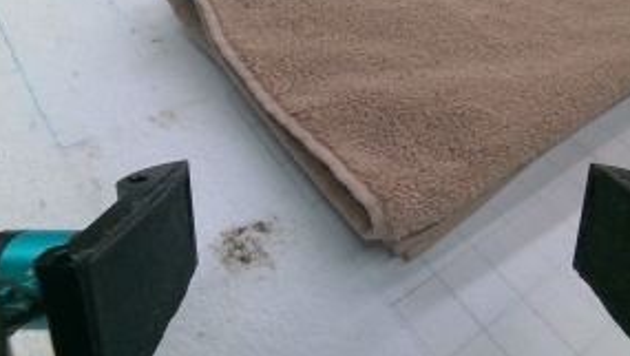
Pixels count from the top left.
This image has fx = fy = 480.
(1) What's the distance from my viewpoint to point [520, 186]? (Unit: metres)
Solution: About 0.194 m.
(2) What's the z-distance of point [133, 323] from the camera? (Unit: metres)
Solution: About 0.077 m.
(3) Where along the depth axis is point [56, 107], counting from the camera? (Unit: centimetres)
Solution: About 20.9 cm.
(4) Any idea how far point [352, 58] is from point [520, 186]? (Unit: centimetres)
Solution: About 8.8 cm.
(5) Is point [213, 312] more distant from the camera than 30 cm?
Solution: Nope.
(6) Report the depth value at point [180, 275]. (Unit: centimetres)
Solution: About 9.6 cm.
